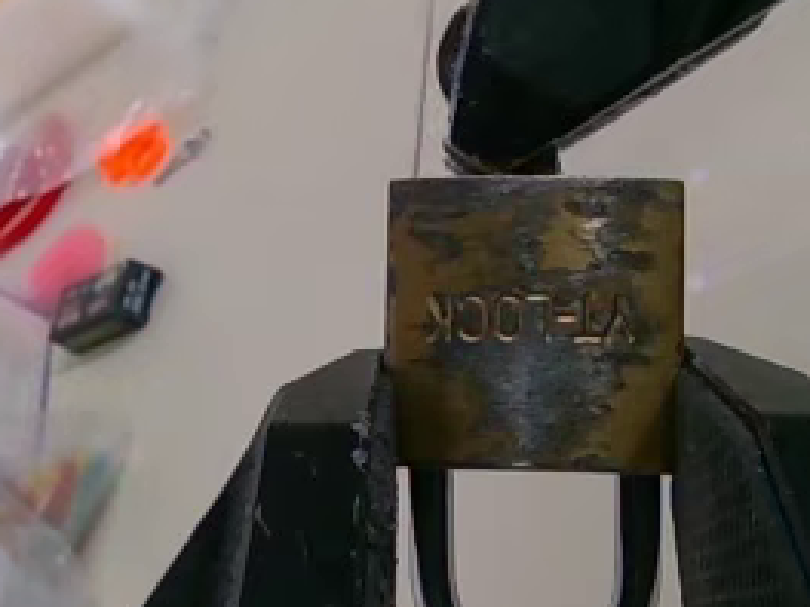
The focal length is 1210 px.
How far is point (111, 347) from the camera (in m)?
0.437
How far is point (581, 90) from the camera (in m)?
0.098
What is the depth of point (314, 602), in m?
0.066
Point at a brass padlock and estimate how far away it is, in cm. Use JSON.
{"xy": [538, 323], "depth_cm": 10.2}
